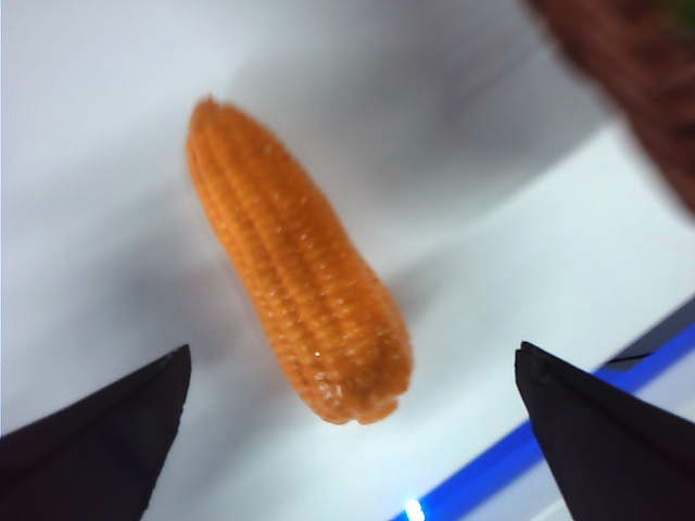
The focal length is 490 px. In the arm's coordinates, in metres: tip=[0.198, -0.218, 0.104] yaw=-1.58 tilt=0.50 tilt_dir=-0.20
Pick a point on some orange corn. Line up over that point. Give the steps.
Orange corn: pixel (331, 320)
Spot straight below the gripper: (349, 356)
Gap right in the image ≈ -0.005 m
Gap up in the image ≈ 0.011 m
Image right, in the arm's axes = (cos(yaw), sin(yaw)) = (cos(-1.58), sin(-1.58)) = (-0.009, -1.000)
Image up, in the arm's axes = (-sin(yaw), cos(yaw)) = (1.000, -0.009)
Move = gap right × image right + gap up × image up = -0.005 × (-0.009, -1.000) + 0.011 × (1.000, -0.009) = (0.011, 0.005) m
Target = tip + move = (0.198, -0.218) + (0.011, 0.005) = (0.209, -0.213) m
Length of the move = √(0.011² + 0.005²) = 0.012 m
Lined up before moving (within 0.02 m)? 0.012 < 0.02, so yes
